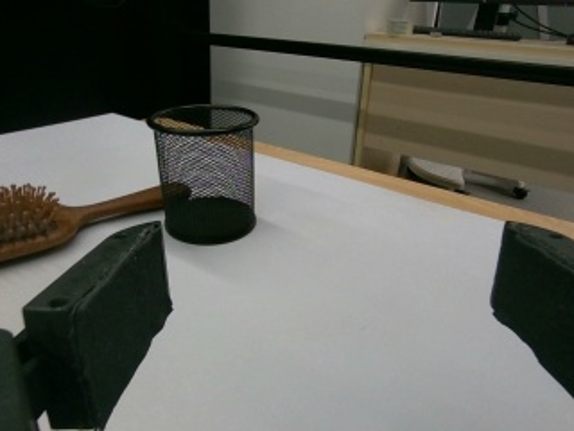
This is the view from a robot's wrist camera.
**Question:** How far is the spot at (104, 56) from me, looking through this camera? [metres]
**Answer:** The camera is 1.483 m from the spot at (104, 56).

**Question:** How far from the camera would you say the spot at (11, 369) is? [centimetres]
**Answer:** 5.4 cm, roughly.

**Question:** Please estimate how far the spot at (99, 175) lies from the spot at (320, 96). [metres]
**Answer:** That's roughly 1.240 m.

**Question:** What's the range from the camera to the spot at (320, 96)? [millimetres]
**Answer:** 1560 mm, roughly.

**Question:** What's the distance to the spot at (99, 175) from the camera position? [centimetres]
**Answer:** It's roughly 45.1 cm from the lens.

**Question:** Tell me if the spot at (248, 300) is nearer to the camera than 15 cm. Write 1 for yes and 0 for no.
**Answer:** 0

